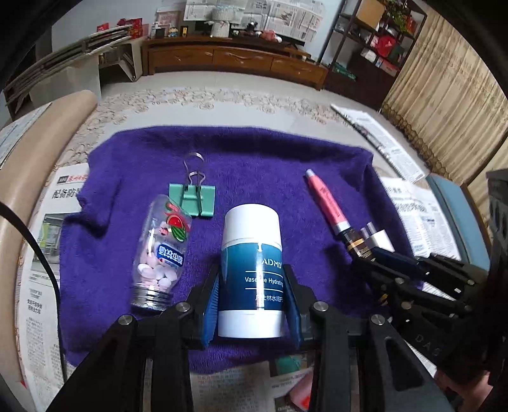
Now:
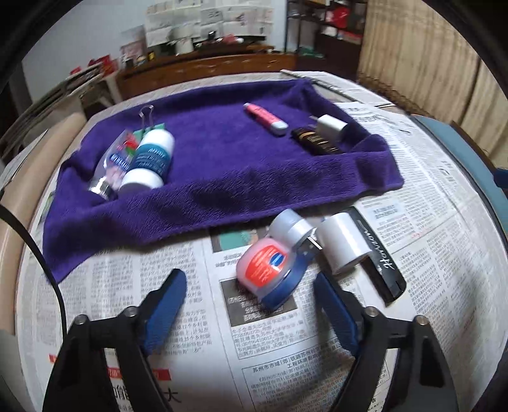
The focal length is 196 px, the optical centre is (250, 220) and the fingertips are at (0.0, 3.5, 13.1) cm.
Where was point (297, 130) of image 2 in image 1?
[350, 231]
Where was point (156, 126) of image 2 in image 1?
[204, 187]
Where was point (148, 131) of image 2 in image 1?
[193, 192]
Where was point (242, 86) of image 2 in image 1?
[307, 144]
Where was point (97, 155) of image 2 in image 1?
[113, 196]
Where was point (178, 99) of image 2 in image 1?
[232, 137]
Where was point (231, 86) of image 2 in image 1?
[296, 138]
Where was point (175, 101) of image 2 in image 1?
[227, 138]
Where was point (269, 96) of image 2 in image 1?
[330, 160]
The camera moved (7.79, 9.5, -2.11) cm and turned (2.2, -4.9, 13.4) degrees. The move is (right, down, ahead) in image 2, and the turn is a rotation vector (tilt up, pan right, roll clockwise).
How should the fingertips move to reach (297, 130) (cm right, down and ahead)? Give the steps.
Same point in image 1: (350, 231)
Lens distortion: too large to triangulate
Estimated depth ≈ 19.2 cm
Right of the camera ≈ 5.0 cm
Down from the camera ≈ -9.8 cm
Offset = (right, down, depth) - fingertips = (5.0, -9.8, 19.2) - (0.0, 3.5, 13.1) = (5.0, -13.3, 6.1) cm
Between the fingers? no
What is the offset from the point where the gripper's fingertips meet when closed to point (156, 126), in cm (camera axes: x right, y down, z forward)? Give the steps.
Same point in image 1: (204, 187)
Lens distortion: too large to triangulate
Estimated depth ≈ 18.6 cm
Right of the camera ≈ -10.8 cm
Down from the camera ≈ -10.8 cm
Offset = (right, down, depth) - fingertips = (-10.8, -10.8, 18.6) - (0.0, 3.5, 13.1) = (-10.8, -14.3, 5.5) cm
Between the fingers? no
